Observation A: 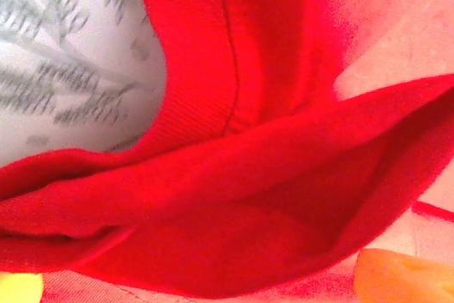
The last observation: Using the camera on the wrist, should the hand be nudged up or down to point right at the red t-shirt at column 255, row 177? Up.
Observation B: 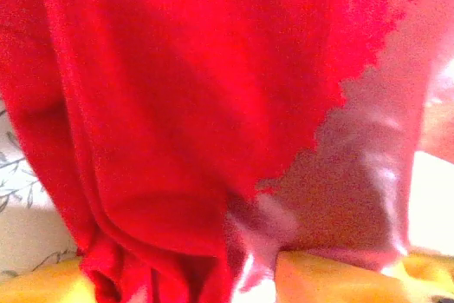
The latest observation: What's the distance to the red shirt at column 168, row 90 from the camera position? ~2.7 inches.
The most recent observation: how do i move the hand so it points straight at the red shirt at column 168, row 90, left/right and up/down 0.2 inches to the left, 2.0 inches up.
